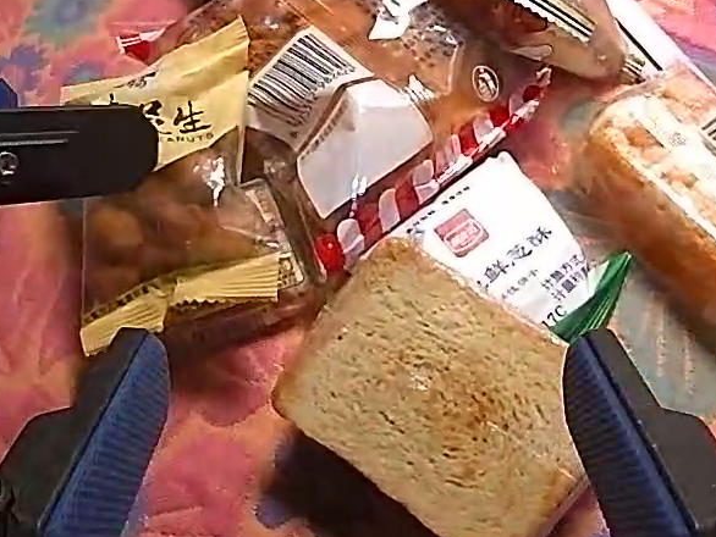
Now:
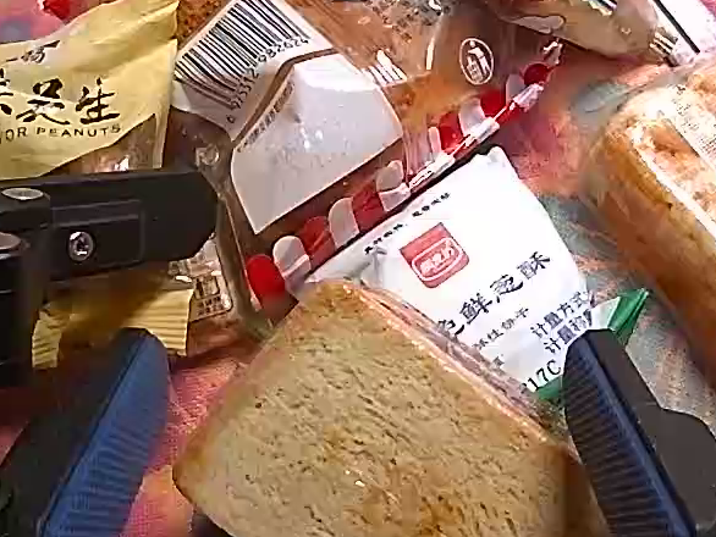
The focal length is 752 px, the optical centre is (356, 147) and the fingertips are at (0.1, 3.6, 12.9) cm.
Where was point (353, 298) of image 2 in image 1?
[410, 250]
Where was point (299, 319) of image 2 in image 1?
[369, 268]
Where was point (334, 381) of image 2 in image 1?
[398, 312]
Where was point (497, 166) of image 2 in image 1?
[506, 165]
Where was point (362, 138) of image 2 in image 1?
[401, 143]
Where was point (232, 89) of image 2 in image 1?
[295, 109]
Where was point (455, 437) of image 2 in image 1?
[493, 345]
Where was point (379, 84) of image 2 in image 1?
[413, 101]
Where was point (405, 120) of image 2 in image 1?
[433, 129]
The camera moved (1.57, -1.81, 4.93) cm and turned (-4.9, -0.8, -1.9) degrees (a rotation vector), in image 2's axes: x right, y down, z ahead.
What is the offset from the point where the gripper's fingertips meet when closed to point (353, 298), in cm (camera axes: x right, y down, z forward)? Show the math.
Match in image 1: (410, 250)
Lens distortion: small
With the camera's turn undone = (410, 250) rotated by (4.9, 0.8, 1.9) degrees = (418, 187)
Shift in y = 187 - 298 = -111 px
Pixels from centre = 187 - 147 = 40 px
Depth = (focal length * move down - pixels from centre * move ahead) / shift = (752 * (-1.81) - 40 * 4.93) / (-111) = (-1361.12 - 197.2) / (-111) = -1558.32 / (-111) = 14.0 cm
Right of the camera = (x - centre x) * depth / focal length = (353 - 356) * 14.0 / 752 = -0.1 cm
Down from the camera = (y - centre y) * depth / focal length = (298 - 147) * 14.0 / 752 = 2.8 cm
Offset = (right, down, depth) - fingertips = (-0.1, 2.8, 14.0) - (0.1, 3.6, 12.9) = (-0.2, -0.8, 1.1) cm
Would the fingertips close on that exact spot? maybe
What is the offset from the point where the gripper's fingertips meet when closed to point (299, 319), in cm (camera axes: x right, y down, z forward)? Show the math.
Match in image 1: (369, 268)
Lens distortion: small
With the camera's turn undone = (369, 268) rotated by (4.9, 0.8, 1.9) degrees = (376, 203)
Shift in y = 203 - 319 = -116 px
Pixels from centre = 203 - 147 = 56 px
Depth = (focal length * move down - pixels from centre * move ahead) / shift = (752 * (-1.81) - 56 * 4.93) / (-116) = (-1361.12 - 276.08) / (-116) = -1637.2 / (-116) = 14.1 cm
Right of the camera = (x - centre x) * depth / focal length = (299 - 356) * 14.1 / 752 = -1.1 cm
Down from the camera = (y - centre y) * depth / focal length = (319 - 147) * 14.1 / 752 = 3.2 cm
Offset = (right, down, depth) - fingertips = (-1.1, 3.2, 14.1) - (0.1, 3.6, 12.9) = (-1.2, -0.4, 1.2) cm
Would the fingertips close on that exact spot? maybe
